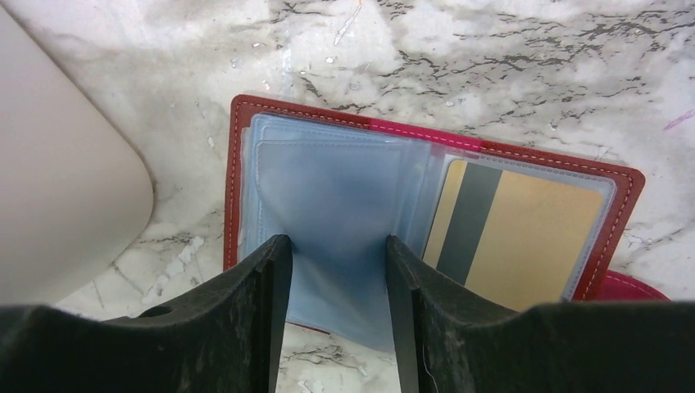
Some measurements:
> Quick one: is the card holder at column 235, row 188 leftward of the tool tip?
yes
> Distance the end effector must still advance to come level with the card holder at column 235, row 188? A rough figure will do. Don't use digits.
twenty-five millimetres
